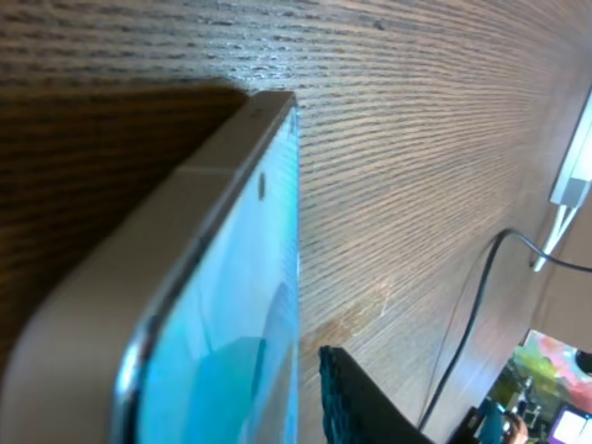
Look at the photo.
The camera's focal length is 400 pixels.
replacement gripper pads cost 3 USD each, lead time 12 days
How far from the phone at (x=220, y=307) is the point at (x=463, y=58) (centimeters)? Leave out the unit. 12.9
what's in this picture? A close-up, tilted view of a phone-like device with a lit bluish screen and a pale metallic edge, on a wood-grain surface.
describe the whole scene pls A slim device with a glowing blue screen is very close to the camera on the left, casting a shadow on a brown wood-grain surface. A dark cable curves along the right, near a white object with white leads at the edge. A blurry dark shape pokes in at the bottom, and there's a colourful, cluttered patch in the lower right corner.
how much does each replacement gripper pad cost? Each replacement gripper pad costs 3 USD.
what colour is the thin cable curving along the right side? Black or dark grey.
